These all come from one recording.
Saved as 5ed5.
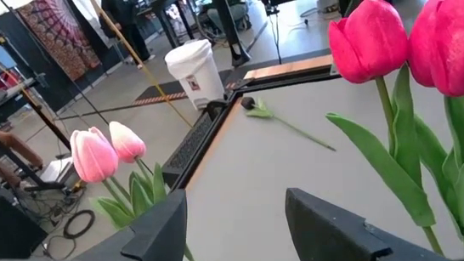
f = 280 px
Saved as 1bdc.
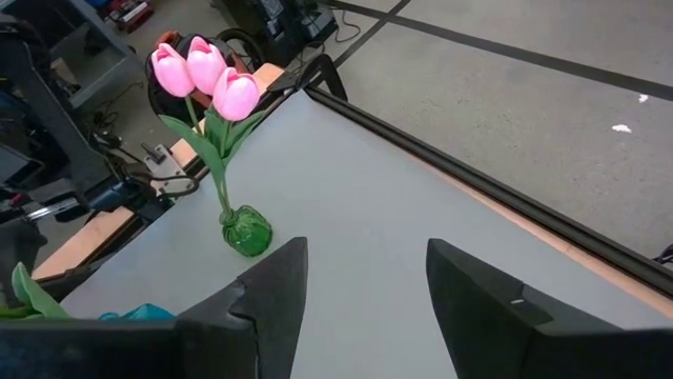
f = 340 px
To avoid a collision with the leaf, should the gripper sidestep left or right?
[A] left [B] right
[B] right
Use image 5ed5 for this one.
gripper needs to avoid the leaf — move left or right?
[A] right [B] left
[B] left
